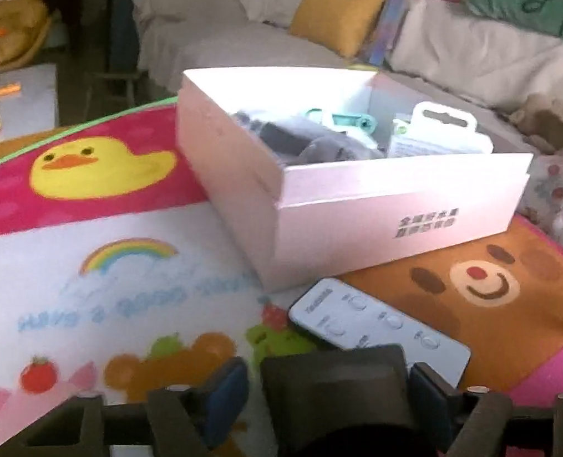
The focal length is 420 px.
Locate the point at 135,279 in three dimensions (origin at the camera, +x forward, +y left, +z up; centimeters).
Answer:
(20.6, 7.7, -2.5)

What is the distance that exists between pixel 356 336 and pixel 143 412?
11.5 centimetres

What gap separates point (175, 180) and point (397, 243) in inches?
6.54

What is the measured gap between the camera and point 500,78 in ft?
3.091

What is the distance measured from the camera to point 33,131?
696 millimetres

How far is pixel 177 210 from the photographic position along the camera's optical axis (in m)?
0.264

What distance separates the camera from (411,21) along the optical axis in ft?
3.861

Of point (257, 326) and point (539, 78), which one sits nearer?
point (257, 326)

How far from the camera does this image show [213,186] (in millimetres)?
264

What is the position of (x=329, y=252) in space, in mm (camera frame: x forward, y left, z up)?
(211, -25, -12)

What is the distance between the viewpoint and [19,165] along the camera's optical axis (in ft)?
0.988

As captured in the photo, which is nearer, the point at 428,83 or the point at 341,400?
the point at 341,400

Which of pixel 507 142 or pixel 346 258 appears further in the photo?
pixel 507 142

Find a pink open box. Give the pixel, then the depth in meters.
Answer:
[380,214], 0.212 meters

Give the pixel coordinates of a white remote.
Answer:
[379, 334]

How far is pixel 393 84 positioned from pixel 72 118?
5.985 ft

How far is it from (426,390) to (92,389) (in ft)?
0.422

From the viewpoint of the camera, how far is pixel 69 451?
0.208 feet

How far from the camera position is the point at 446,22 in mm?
1076
